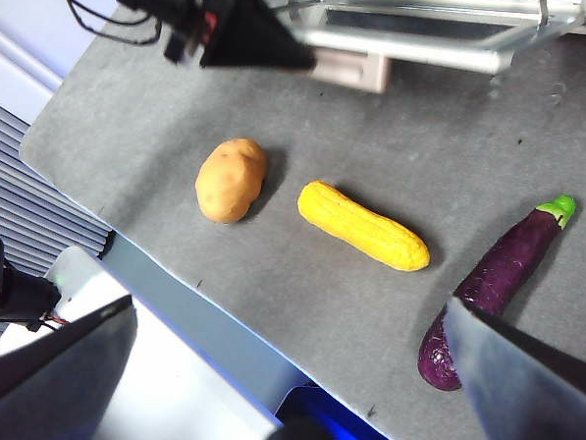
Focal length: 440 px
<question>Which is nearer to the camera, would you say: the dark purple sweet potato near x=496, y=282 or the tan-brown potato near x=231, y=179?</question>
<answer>The dark purple sweet potato is closest.</answer>
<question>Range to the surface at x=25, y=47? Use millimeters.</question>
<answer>I'd say 1283 mm.</answer>
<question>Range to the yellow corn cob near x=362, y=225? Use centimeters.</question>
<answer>Somewhere near 36.1 cm.</answer>
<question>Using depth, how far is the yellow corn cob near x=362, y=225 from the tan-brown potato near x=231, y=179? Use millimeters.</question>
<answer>I get 145 mm.</answer>
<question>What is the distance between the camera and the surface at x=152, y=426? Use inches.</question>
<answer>Around 16.6 in.</answer>
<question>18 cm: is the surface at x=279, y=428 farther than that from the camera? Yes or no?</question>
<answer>no</answer>
